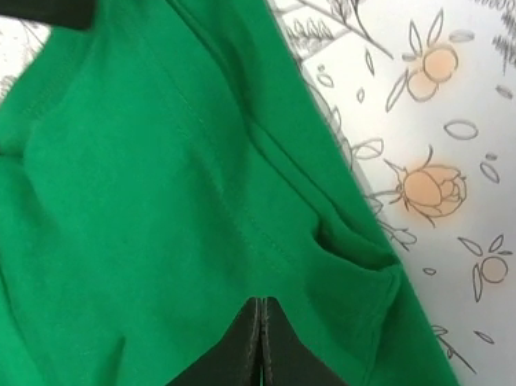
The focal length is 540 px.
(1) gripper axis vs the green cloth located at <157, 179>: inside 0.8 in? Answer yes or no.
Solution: No
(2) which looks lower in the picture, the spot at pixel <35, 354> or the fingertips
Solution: The spot at pixel <35, 354>
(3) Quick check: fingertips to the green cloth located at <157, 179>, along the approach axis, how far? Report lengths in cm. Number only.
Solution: 5.0
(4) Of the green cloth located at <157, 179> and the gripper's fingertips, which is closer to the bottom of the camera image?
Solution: The gripper's fingertips
